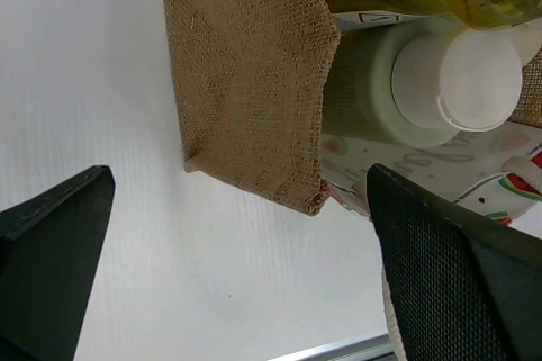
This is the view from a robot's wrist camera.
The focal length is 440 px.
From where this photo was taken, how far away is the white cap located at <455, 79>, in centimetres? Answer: Around 18.7 cm.
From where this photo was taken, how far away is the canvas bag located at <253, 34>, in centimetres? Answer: Around 21.4 cm.
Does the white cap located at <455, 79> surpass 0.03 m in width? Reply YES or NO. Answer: YES.
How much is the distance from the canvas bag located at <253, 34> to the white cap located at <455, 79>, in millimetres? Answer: Straight line: 93 mm.
